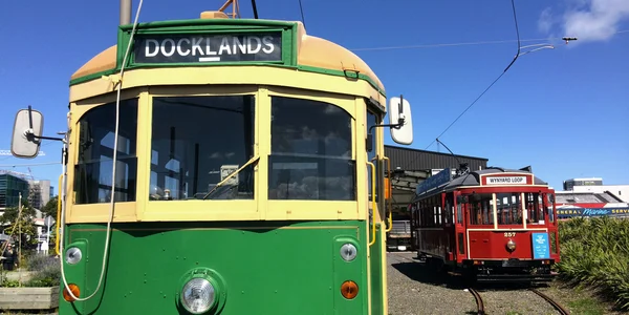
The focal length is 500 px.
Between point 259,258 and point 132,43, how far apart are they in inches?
67.9

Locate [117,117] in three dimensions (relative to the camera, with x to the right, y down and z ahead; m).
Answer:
(-1.33, -0.27, 3.40)

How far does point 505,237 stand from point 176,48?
33.6ft

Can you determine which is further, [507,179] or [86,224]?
[507,179]

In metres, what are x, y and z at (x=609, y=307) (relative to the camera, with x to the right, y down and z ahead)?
(5.51, 2.79, 9.41)

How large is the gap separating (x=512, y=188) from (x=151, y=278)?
10490 mm

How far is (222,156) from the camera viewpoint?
3482 millimetres

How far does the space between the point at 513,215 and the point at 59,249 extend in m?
10.8

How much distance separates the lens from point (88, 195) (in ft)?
12.0

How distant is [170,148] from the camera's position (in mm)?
3551

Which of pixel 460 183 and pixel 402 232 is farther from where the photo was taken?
pixel 402 232

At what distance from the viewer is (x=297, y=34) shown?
3549 mm

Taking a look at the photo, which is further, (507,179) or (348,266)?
(507,179)

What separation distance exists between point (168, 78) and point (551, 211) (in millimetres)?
11210

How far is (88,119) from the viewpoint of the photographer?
3758mm

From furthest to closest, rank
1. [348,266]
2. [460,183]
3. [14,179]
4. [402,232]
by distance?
1. [14,179]
2. [402,232]
3. [460,183]
4. [348,266]

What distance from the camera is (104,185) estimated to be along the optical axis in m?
3.61

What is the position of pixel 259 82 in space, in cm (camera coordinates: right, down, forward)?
(-37, -51, 340)

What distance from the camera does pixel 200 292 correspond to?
310 centimetres

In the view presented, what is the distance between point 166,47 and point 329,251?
1795 mm

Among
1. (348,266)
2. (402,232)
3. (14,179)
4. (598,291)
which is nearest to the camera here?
(348,266)

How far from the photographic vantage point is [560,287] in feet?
39.7

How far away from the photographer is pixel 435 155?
3178 cm
